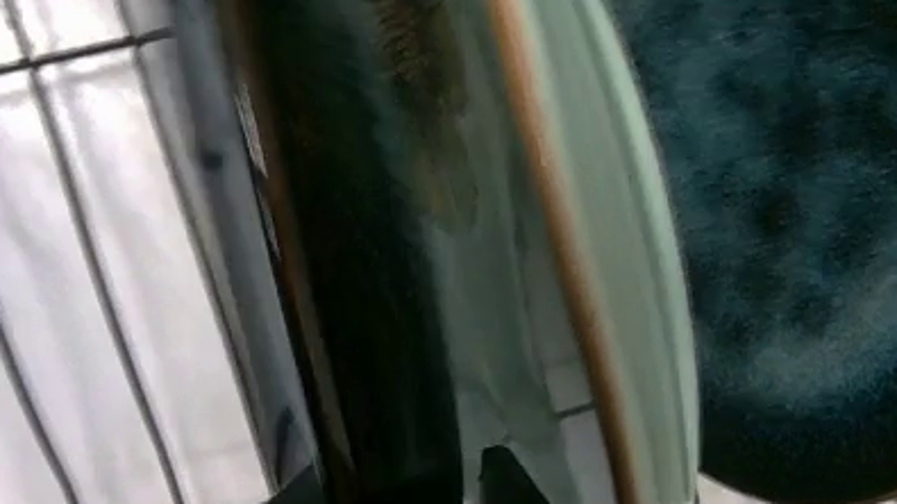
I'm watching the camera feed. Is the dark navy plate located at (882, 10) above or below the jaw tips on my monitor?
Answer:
The dark navy plate located at (882, 10) appears above the jaw tips in the frame.
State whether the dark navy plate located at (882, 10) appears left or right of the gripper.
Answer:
Right, that's it.
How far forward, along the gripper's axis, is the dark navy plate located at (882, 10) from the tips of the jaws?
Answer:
Approx. 9 cm.
